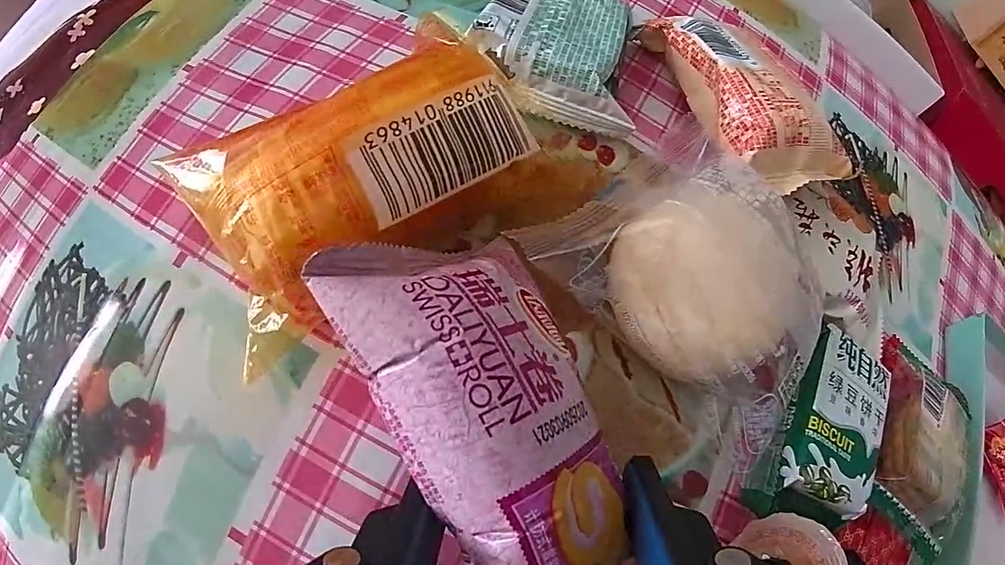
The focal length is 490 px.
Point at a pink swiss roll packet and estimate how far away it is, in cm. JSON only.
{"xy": [464, 354], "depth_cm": 9.0}
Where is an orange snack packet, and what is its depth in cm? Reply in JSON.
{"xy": [743, 98], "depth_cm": 14.3}
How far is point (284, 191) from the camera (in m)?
0.094
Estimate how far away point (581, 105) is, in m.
0.152
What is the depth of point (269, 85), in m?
0.143
